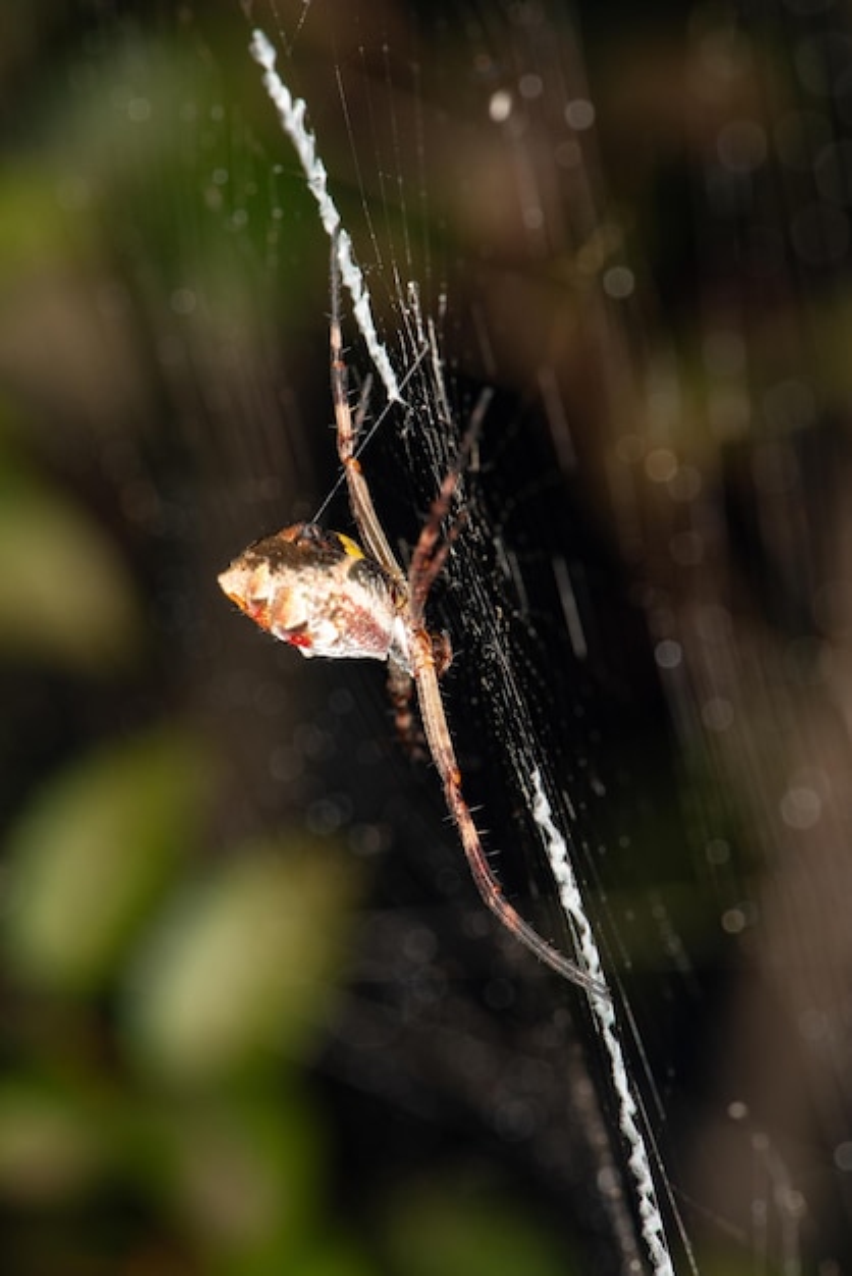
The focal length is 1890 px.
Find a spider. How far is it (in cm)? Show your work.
Position in the image: (378, 624)
Edge pixels: (335, 257), (592, 991)
Size in pixels = sqrt((592 - 335)**2 + (991 - 257)**2) = 778 px
Physical size ~ 5.2 cm
Depth = focal length * physical size / size in pixels = 1890 * 5.2 / 778 = 12.6 cm
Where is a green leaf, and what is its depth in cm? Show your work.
Position in the image: (245, 963)
Edge pixels: (155, 1069), (335, 851)
Size in pixels = sqrt((335 - 155)**2 + (1069 - 851)**2) = 283 px
Physical size ~ 2.5 cm
Depth = focal length * physical size / size in pixels = 1890 * 2.5 / 283 = 16.7 cm
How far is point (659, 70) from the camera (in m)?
0.175
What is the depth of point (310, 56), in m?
0.164
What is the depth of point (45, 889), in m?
0.161
